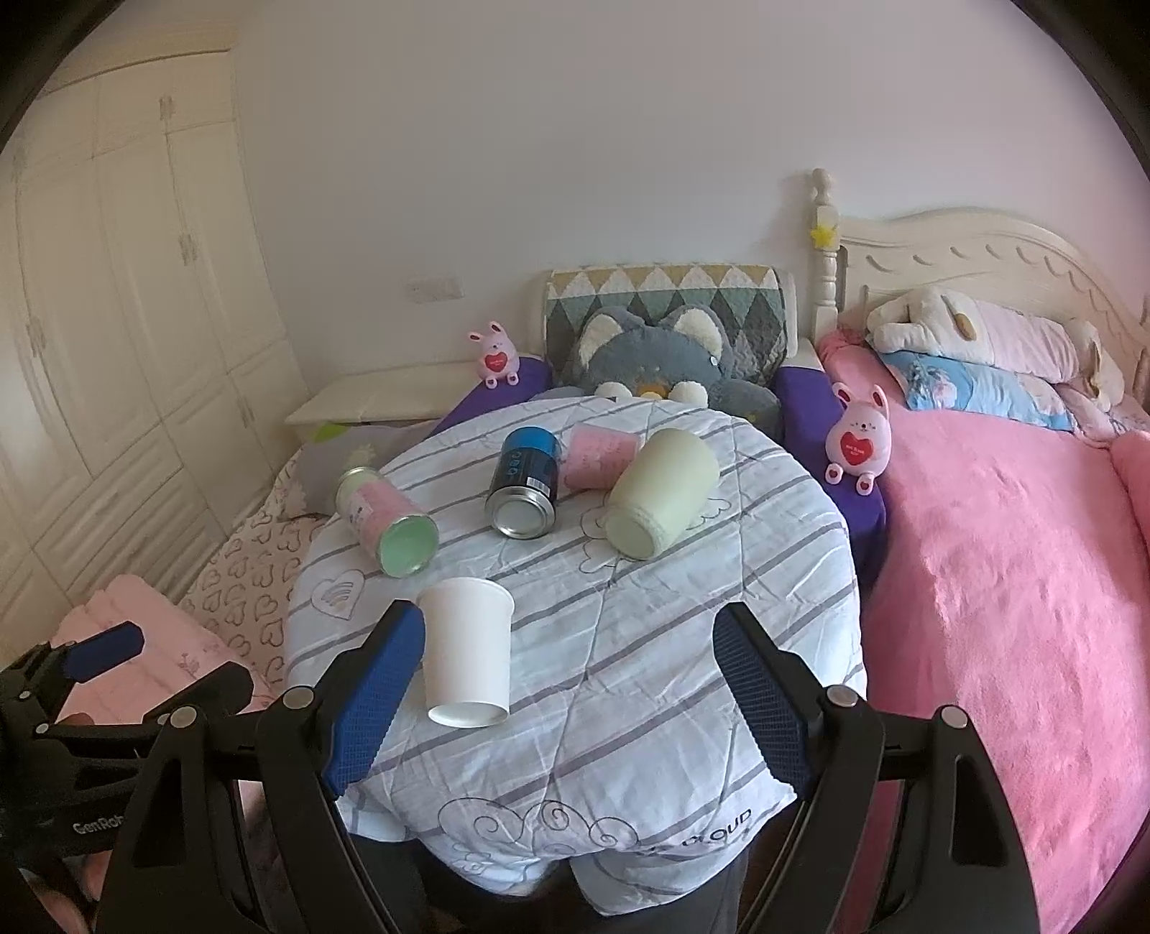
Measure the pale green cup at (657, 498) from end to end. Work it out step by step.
Physical size ≈ 12.0 cm
Edge pixels: (619, 551), (701, 439)
Apparent size = √((701 - 619)² + (551 - 439)²) = 139 px
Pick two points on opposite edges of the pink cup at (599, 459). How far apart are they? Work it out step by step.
Physical size ≈ 6.1 cm
Edge pixels: (594, 488), (606, 428)
Apparent size = √((606 - 594)² + (488 - 428)²) = 61 px
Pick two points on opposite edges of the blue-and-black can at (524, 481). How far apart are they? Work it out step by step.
Physical size ≈ 5.9 cm
Edge pixels: (493, 480), (557, 484)
Apparent size = √((557 - 493)² + (484 - 480)²) = 64 px
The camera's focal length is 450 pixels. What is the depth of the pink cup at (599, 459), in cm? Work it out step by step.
Depth = focal length · physical size / apparent size = 450 · 6.1 / 61 = 45.0 cm
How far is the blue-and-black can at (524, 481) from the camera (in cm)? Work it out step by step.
Depth = focal length · physical size / apparent size = 450 · 5.9 / 64 = 41.5 cm
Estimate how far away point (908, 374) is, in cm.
77.9
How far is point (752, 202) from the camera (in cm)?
95.8
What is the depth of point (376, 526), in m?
0.36
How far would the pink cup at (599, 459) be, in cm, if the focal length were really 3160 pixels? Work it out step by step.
Depth = focal length · physical size / apparent size = 3160 · 6.1 / 61 = 316.0 cm
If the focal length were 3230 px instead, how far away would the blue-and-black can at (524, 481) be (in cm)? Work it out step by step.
Depth = focal length · physical size / apparent size = 3230 · 5.9 / 64 = 297.8 cm
